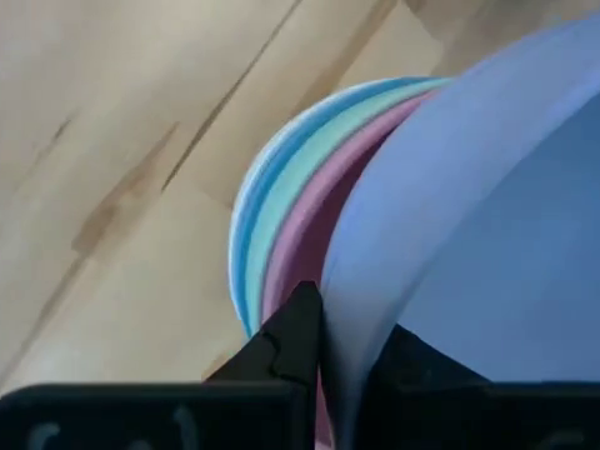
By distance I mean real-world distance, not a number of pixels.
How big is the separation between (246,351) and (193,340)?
0.197m

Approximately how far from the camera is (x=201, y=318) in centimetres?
24.6

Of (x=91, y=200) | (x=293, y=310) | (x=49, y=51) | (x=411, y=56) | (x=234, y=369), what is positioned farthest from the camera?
(x=411, y=56)

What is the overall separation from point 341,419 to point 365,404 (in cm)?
1.1

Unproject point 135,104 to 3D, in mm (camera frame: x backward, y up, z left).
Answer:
(-200, 60, 83)

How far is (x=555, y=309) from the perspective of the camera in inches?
5.37

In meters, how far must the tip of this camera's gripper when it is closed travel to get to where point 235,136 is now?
0.138

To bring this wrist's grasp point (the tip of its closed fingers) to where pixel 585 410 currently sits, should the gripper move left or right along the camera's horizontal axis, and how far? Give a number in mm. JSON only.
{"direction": "right", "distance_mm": 19}

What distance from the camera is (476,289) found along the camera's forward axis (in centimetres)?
12.7

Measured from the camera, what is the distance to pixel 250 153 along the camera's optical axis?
22.7 cm

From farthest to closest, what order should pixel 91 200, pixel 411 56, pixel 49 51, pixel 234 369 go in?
pixel 411 56
pixel 91 200
pixel 49 51
pixel 234 369

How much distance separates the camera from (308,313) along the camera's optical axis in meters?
0.084

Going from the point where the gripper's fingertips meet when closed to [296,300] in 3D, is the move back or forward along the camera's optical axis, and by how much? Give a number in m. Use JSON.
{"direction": "back", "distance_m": 0.018}

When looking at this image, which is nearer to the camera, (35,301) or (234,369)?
(234,369)

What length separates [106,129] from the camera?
19.8 centimetres

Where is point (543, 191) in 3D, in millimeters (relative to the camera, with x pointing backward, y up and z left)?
(-119, 10, -70)

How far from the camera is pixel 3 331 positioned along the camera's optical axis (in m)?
0.208

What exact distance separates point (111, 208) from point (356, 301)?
0.174m

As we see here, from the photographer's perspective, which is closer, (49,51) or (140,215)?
(49,51)

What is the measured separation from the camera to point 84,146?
0.647 feet

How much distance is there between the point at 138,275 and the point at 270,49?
0.144 metres

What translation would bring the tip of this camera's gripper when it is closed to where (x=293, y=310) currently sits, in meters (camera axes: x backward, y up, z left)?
(0.024, 0.002, 0.007)

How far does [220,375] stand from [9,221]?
0.190m

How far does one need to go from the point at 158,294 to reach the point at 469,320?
0.560 feet

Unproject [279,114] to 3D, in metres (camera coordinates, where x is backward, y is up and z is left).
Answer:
(-0.227, 0.062, 0.012)

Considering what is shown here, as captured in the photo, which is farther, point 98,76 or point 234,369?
point 98,76

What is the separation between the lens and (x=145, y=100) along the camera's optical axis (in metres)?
0.201
